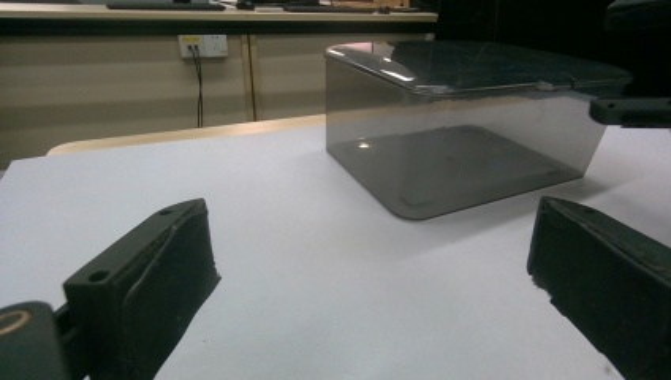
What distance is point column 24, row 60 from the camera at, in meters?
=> Maybe 1.087 meters.
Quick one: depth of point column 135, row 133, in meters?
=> Roughly 1.333 meters.
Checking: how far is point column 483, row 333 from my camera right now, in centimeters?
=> About 17.9 centimeters from the camera.
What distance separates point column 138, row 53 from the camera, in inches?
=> The depth is 47.7 inches.
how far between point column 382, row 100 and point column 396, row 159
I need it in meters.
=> approx 0.044 meters
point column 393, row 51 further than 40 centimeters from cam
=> No
